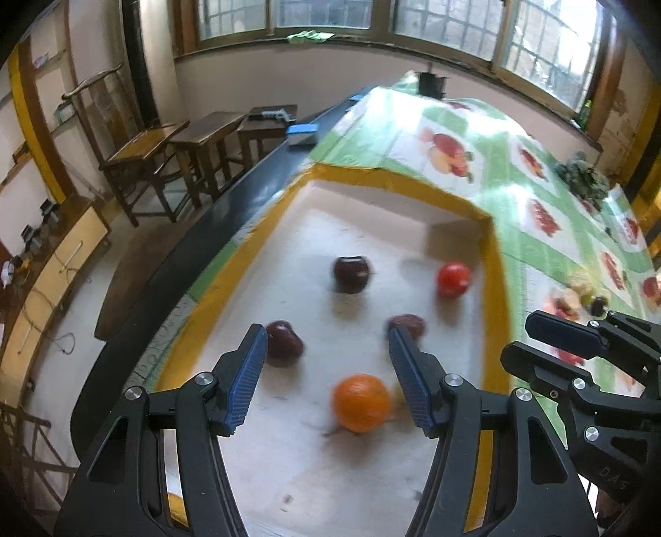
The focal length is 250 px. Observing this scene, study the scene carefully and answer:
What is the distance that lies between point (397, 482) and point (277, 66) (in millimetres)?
1654

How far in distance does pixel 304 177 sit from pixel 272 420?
20.3 cm

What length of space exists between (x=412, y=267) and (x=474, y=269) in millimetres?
66

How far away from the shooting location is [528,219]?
278 millimetres

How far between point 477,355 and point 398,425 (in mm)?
80

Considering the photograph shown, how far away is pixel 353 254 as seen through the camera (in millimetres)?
215

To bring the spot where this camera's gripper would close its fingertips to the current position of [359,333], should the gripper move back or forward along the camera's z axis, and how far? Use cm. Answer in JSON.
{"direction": "forward", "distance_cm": 4.7}

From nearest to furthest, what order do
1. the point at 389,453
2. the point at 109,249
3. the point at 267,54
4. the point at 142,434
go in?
the point at 142,434 < the point at 389,453 < the point at 267,54 < the point at 109,249

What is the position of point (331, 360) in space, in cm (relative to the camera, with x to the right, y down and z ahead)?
(0.3, 6.1, 16.5)

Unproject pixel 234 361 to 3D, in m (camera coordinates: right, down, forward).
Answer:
(-0.034, 0.034, 0.086)

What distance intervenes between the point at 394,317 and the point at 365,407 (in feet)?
0.242

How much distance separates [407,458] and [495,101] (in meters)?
1.457

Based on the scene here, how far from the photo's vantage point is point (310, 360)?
16.4 cm

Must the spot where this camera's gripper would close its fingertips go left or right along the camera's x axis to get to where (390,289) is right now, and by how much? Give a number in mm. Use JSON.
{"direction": "right", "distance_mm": 51}

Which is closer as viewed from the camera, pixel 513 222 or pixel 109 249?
pixel 513 222

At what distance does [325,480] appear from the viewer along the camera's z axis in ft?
0.387

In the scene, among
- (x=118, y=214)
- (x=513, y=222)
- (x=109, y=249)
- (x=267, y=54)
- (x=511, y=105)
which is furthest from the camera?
(x=118, y=214)

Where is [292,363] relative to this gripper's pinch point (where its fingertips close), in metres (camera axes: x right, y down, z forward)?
(-0.023, 0.028, 0.031)

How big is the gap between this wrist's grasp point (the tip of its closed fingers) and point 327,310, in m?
0.056

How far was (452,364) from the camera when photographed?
16.6 centimetres

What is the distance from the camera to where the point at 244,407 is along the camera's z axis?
78mm

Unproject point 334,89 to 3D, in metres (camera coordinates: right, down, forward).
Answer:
(0.041, -0.980, 1.137)

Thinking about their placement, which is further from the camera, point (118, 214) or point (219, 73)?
point (118, 214)

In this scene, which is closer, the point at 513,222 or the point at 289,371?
the point at 289,371

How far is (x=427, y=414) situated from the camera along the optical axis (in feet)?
0.214

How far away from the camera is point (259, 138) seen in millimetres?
1021

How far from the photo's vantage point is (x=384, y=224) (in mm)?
238
